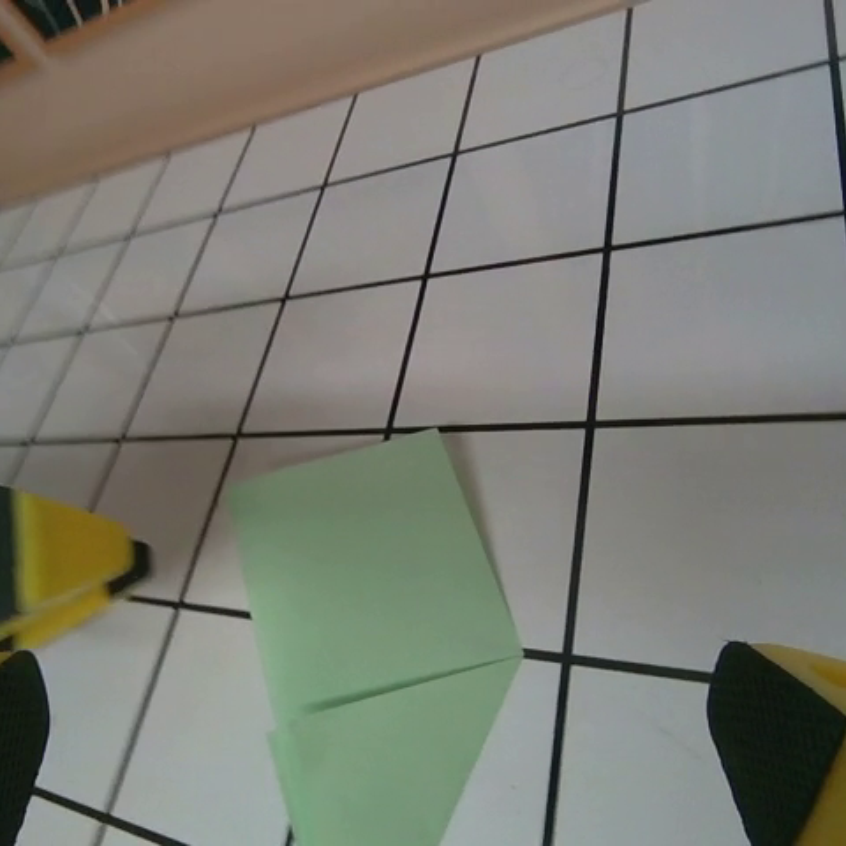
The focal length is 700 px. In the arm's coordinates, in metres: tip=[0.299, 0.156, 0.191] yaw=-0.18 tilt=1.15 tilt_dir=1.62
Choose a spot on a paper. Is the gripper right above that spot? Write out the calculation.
Paper: pixel (385, 626)
Where the gripper would land: (633, 832)
Error right in the picture: about -0.084 m
Error up in the picture: about 0.082 m
Picture right, in the arm's axes = (cos(yaw), sin(yaw)) = (cos(-0.18), sin(-0.18)) = (0.984, -0.179)
Picture up, in the arm's axes = (-sin(yaw), cos(yaw)) = (0.179, 0.984)
Move = error right * picture right + error up * picture up = -0.084 * (0.984, -0.179) + 0.082 * (0.179, 0.984) = (-0.068, 0.096) m
New position = tip + move = (0.299, 0.156) + (-0.068, 0.096) = (0.231, 0.252) m
Length of the move = sqrt((-0.068)^2 + 0.096^2) = 0.118 m
Lined up (within 0.02 m)? 0.118 >= 0.02, so no
